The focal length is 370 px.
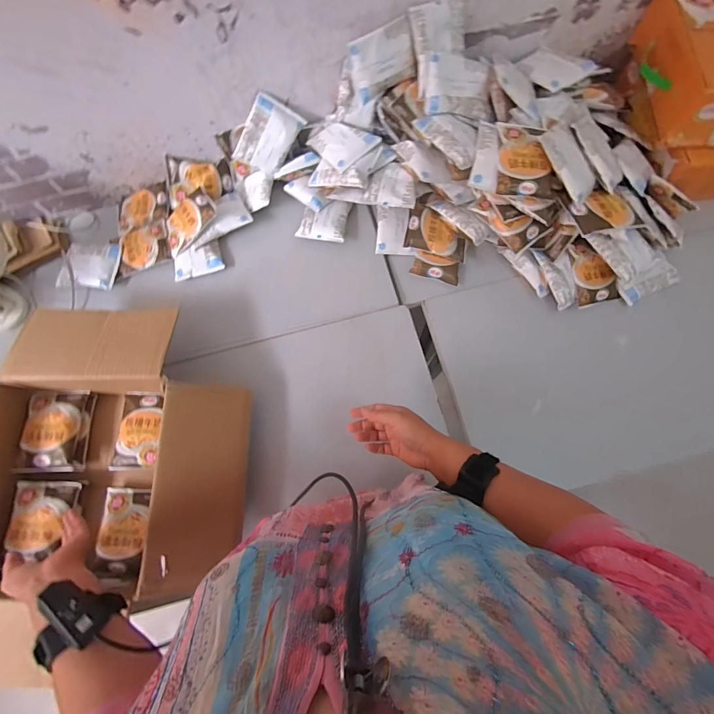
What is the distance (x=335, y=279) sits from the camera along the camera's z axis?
733 millimetres

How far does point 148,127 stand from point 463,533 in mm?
818

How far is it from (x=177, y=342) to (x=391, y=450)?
17.29 inches

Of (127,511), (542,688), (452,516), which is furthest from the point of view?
(127,511)

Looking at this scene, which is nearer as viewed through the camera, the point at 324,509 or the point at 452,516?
the point at 452,516

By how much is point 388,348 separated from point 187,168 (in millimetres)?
539

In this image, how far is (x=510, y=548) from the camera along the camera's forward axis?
25.8cm

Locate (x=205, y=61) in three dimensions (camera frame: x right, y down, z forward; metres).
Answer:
(-0.243, -0.475, 0.600)

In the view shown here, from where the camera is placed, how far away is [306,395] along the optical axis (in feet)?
2.230

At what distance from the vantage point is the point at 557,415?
674 mm

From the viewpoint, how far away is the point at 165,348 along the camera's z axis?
2.024 ft

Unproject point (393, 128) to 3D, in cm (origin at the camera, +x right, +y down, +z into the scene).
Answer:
(6.7, -42.4, 69.1)

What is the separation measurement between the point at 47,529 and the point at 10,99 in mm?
675

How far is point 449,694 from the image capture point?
178 mm

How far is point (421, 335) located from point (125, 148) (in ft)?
2.157

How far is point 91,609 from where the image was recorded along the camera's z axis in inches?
15.36

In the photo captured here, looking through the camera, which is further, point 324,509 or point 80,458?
point 80,458

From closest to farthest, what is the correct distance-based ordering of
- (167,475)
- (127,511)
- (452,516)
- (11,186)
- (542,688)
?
(542,688) → (452,516) → (167,475) → (127,511) → (11,186)

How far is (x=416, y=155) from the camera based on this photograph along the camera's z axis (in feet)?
2.258

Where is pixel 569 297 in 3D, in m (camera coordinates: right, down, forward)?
(0.400, -0.112, 0.703)

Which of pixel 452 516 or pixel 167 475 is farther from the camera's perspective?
pixel 167 475

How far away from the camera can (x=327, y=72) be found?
674 mm

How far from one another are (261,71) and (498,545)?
0.774m
